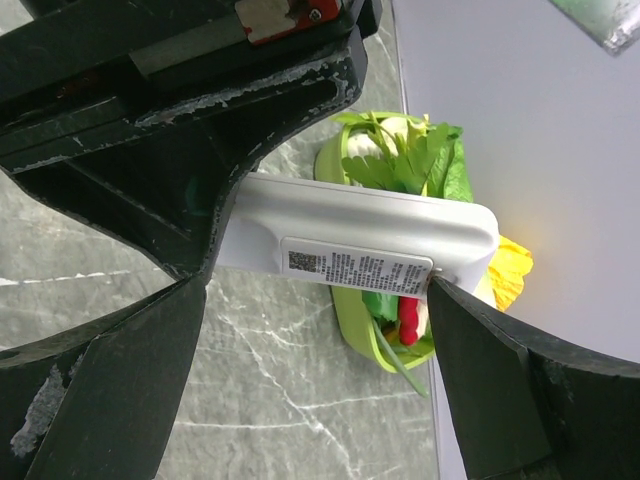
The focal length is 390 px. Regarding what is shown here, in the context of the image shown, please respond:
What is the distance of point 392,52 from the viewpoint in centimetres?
72.7

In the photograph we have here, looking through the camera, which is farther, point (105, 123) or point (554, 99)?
point (554, 99)

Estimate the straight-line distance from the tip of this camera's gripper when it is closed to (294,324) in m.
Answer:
0.370

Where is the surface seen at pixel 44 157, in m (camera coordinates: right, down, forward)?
(-0.071, -0.020, 0.097)

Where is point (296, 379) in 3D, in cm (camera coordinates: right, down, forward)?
(-3.9, 18.0, 49.9)

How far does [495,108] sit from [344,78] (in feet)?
2.134

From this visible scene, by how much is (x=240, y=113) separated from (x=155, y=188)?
46mm

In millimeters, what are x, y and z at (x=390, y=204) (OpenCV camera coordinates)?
(22, -12, 138)

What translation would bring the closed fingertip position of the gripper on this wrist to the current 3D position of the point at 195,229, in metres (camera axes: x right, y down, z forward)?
(-0.039, -0.021, -0.017)

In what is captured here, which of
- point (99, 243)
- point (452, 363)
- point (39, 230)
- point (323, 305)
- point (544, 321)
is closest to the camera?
point (452, 363)

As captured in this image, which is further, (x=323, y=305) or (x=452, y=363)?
(x=323, y=305)

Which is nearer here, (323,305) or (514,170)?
(323,305)

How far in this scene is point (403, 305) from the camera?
0.462m

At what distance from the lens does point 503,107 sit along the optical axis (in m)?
0.629

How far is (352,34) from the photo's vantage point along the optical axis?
7.7 centimetres

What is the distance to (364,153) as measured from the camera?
1.583 ft

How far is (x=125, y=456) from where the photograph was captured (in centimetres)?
9.4

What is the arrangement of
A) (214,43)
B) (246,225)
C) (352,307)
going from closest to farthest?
(214,43)
(246,225)
(352,307)

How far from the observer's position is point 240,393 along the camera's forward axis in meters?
0.441

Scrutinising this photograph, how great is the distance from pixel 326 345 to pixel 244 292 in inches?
6.03

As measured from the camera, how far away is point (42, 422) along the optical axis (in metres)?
0.067

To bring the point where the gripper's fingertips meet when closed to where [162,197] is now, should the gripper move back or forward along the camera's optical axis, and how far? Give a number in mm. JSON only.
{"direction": "back", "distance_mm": 26}

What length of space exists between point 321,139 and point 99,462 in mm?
524

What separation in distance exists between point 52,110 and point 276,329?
0.419 metres

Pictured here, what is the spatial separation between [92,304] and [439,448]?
65.2 cm

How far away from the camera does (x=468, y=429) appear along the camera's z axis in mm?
105

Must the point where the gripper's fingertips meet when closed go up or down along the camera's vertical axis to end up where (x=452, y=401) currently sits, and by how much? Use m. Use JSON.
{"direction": "down", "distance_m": 0.031}
